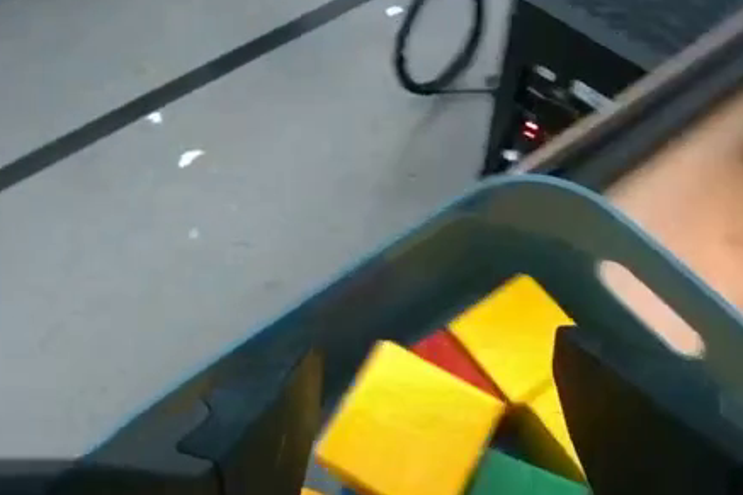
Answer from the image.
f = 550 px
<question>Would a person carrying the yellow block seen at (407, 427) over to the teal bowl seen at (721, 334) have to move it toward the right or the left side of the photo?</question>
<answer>right</answer>
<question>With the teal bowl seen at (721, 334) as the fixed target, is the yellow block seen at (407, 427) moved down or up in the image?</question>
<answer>up</answer>
